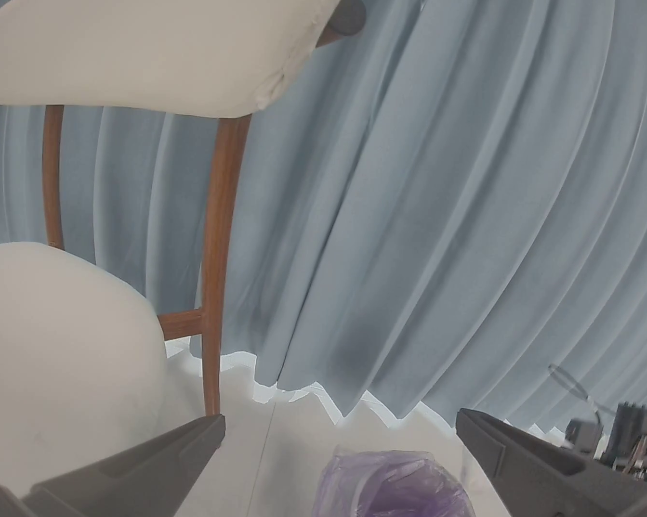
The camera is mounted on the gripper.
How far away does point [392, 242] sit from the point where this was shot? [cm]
About 53.4 cm
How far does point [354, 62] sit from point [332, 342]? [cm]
About 62.6 cm
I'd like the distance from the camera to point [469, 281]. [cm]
About 51.9 cm
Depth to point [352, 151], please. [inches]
About 16.1 in
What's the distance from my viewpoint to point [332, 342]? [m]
About 0.636 m
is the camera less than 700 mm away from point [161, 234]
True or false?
True
